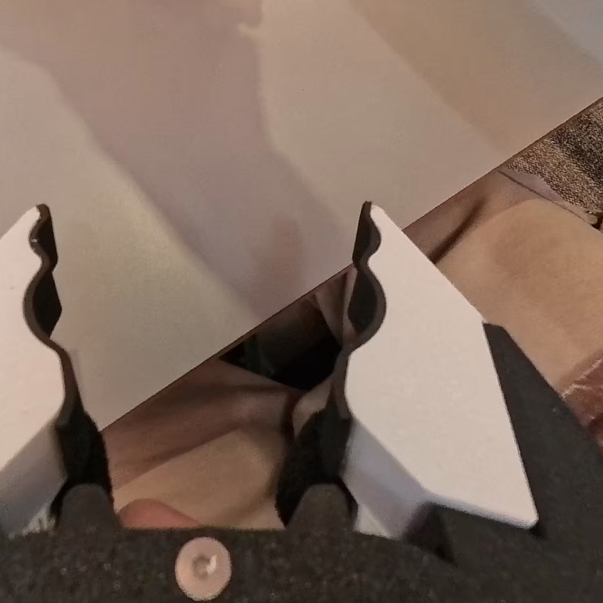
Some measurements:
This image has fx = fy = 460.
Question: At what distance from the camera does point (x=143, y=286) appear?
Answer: 202 mm.

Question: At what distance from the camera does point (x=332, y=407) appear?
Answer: 82 mm.

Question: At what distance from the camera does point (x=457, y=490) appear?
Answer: 70 mm.

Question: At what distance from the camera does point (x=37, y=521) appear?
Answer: 66 mm.

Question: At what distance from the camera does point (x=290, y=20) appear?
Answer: 266 mm.

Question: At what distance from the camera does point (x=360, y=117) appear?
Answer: 260 mm.

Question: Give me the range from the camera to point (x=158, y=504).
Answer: 225 mm.

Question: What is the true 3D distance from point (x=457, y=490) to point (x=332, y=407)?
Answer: 21 mm.

